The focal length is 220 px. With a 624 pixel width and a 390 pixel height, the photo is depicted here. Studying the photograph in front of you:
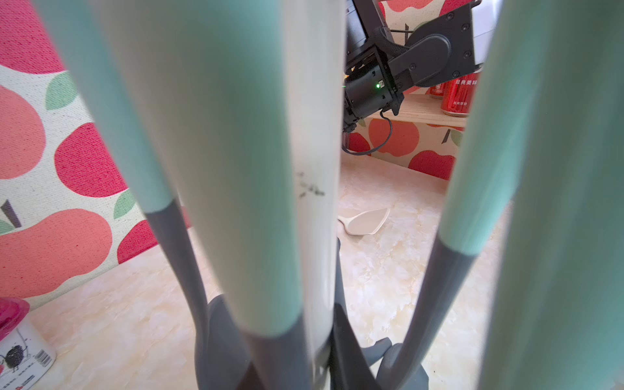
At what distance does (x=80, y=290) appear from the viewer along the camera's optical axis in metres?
0.395

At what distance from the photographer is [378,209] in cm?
54.2

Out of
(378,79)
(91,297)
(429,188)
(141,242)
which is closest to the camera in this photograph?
(378,79)

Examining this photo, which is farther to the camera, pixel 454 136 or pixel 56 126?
pixel 454 136

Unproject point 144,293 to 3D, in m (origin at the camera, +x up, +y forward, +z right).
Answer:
(-0.170, 0.385, -0.289)

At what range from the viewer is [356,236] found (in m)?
0.474

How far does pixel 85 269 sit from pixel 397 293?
23.14 inches

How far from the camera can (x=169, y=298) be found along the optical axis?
0.376 metres

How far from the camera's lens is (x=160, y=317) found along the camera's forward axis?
35.0 centimetres

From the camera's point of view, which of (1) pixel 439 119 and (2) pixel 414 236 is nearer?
(1) pixel 439 119

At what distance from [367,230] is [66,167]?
22.26 inches

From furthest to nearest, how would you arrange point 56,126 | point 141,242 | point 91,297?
1. point 141,242
2. point 91,297
3. point 56,126

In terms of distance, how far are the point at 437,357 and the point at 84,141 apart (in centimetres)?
63.1

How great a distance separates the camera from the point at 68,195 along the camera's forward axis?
37.8cm

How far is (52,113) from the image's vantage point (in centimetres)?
33.9

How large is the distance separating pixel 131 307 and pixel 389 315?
0.422 meters

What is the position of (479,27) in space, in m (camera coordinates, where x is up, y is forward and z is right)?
(0.126, 0.179, 0.141)

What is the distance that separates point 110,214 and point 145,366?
10.99 inches

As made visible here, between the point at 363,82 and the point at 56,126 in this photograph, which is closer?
the point at 363,82

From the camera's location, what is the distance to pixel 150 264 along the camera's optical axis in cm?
43.4

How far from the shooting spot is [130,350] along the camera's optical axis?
1.027 feet

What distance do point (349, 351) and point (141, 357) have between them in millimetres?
389

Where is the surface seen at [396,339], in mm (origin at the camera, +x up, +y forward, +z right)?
(-197, 309, 124)
